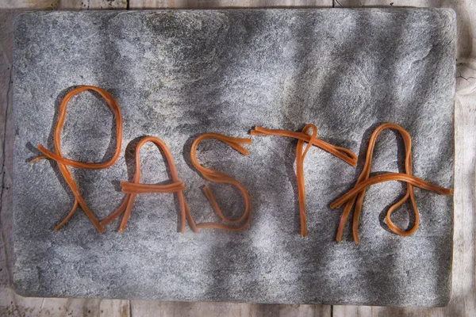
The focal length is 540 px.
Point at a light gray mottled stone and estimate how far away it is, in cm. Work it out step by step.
Location: (236, 101)
Endpoints: (17, 151), (451, 151)
Apparent size = 451 - 17 = 434 px
Actual size ≈ 30.0 cm
Depth = focal length · actual size / apparent size = 540 · 30.0 / 434 = 37.3 cm
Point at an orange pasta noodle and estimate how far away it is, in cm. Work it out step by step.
Location: (76, 163)
Endpoints: (59, 228), (89, 85)
Apparent size = √((89 - 59)² + (228 - 85)²) = 146 px
Actual size ≈ 10.0 cm
Depth = focal length · actual size / apparent size = 540 · 10.0 / 146 = 37.0 cm
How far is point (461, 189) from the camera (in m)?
0.400
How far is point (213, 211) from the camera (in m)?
0.377
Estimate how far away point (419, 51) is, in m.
0.371
